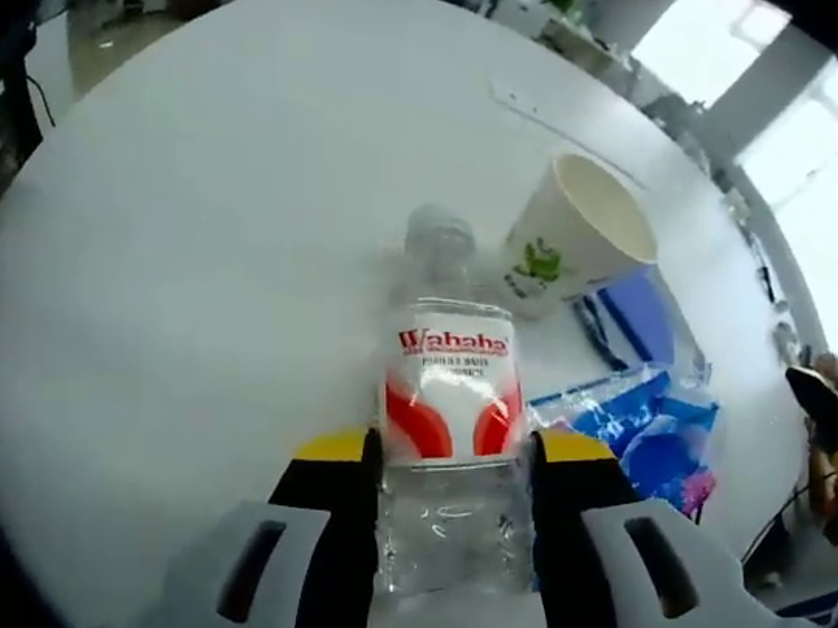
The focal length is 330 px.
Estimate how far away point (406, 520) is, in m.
0.115
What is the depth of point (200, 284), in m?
0.129
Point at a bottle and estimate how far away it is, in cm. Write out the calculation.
Position in the image: (453, 529)
Endpoints: (380, 400), (521, 400)
Size in the image = 521 − 380 = 141 px
Real size ≈ 4.8 cm
Distance = focal length × real size / size in the image = 330 × 4.8 / 141 = 11.2 cm
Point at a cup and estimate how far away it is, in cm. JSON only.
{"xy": [581, 234], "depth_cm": 13.2}
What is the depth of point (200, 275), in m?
0.131
